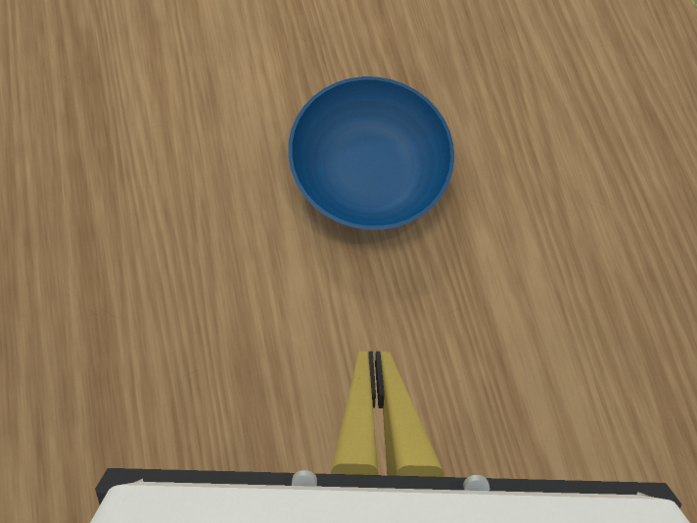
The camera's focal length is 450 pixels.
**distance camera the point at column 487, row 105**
392 millimeters.

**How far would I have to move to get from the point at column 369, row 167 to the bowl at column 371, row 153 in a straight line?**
13 millimeters.

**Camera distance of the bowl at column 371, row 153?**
372 millimeters.

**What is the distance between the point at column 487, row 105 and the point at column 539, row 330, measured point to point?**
197 millimeters.

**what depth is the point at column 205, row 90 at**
381 millimeters.

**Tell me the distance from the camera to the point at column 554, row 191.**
377 millimeters.

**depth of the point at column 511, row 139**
386 millimeters.

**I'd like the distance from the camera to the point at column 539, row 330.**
349 millimeters.

